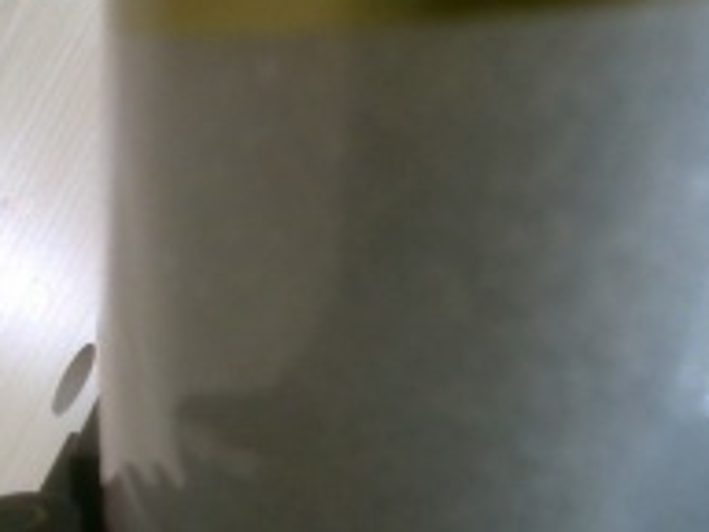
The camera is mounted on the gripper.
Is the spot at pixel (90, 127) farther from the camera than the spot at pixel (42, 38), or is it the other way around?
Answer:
spot at pixel (90, 127)
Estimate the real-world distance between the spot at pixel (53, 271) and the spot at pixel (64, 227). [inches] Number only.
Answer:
1.0
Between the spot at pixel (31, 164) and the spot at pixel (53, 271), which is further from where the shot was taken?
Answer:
spot at pixel (53, 271)
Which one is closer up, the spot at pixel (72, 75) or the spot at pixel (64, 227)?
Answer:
spot at pixel (72, 75)
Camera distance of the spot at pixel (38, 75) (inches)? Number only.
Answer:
11.9
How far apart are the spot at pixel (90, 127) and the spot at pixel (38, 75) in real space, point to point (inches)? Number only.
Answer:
2.6
